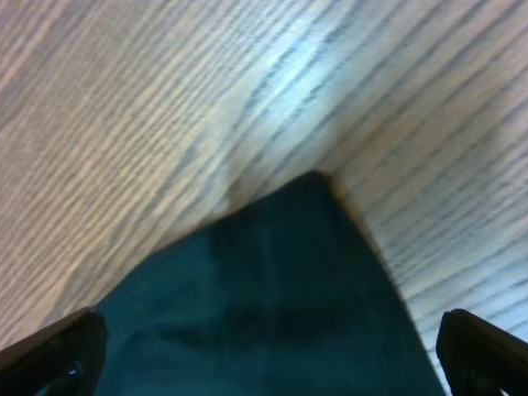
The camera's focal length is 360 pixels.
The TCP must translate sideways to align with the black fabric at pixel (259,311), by 0.7 cm to the left.
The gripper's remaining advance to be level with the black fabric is 7.3 cm.
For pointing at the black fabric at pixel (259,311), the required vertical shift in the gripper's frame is down.
